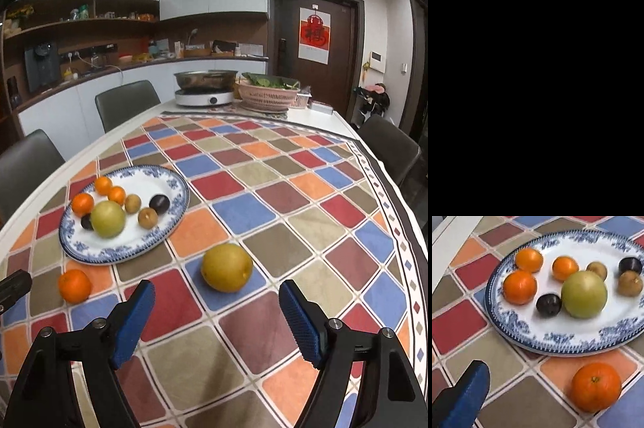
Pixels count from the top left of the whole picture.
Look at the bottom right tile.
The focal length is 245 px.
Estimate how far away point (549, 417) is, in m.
0.19
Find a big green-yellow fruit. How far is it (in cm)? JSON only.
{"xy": [584, 294], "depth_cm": 24.0}
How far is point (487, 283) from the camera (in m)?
0.30
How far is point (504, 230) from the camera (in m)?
0.43
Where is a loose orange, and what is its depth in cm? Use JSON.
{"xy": [596, 386], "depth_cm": 17.7}
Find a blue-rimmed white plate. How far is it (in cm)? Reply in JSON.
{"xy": [576, 339], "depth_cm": 23.5}
